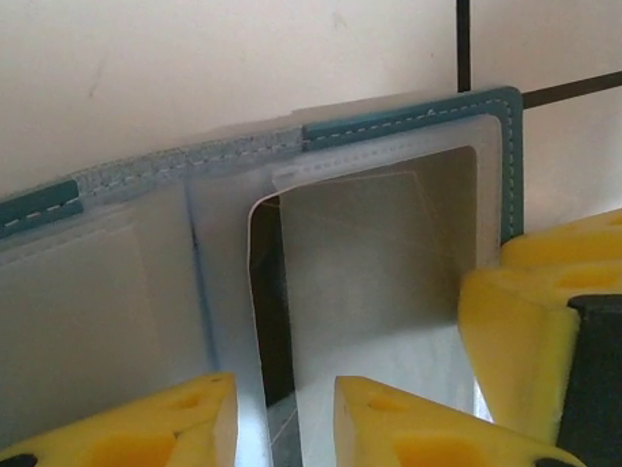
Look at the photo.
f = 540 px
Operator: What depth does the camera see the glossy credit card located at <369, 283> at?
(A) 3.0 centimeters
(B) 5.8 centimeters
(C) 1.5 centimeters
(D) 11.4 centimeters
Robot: D
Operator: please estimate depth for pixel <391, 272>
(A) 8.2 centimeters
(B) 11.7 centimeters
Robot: B
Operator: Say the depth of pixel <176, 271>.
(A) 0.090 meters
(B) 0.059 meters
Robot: A
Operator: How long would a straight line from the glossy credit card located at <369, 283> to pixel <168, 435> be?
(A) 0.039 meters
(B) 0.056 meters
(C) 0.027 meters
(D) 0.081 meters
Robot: B
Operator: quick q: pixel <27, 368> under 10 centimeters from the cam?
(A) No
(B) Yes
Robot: B
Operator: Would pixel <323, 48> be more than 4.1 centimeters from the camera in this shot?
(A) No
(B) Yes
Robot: B
